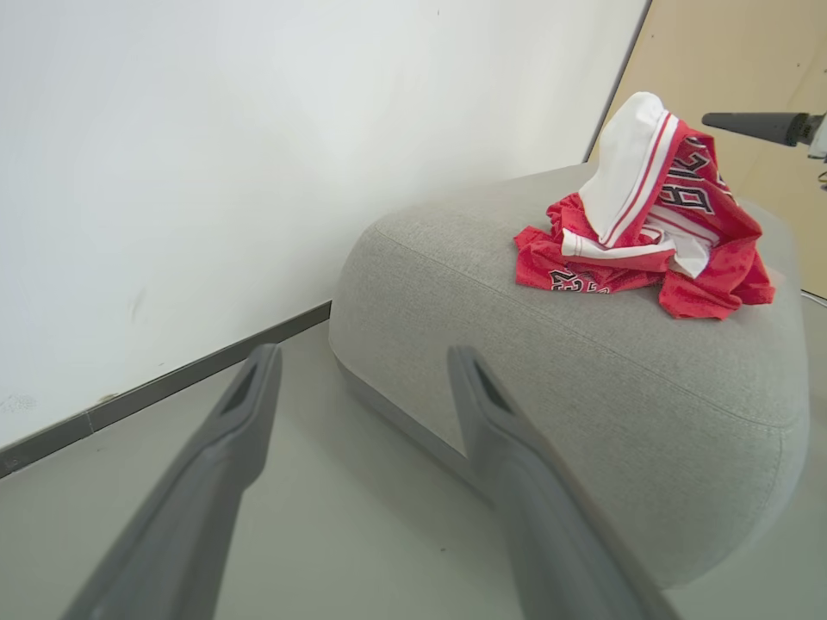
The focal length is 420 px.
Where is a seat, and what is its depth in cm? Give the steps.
Location: (597, 388)
Endpoints: (381, 218), (807, 450)
Span in the image = sqrt((807 - 381)^2 + (450 - 218)^2) = 485 px
Physical span ≈ 50.8 cm
Depth = focal length * physical span / span in the image = 420 * 50.8 / 485 = 44.0 cm
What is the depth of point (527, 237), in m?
0.50
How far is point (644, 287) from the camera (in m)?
0.45
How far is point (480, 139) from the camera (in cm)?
106.5
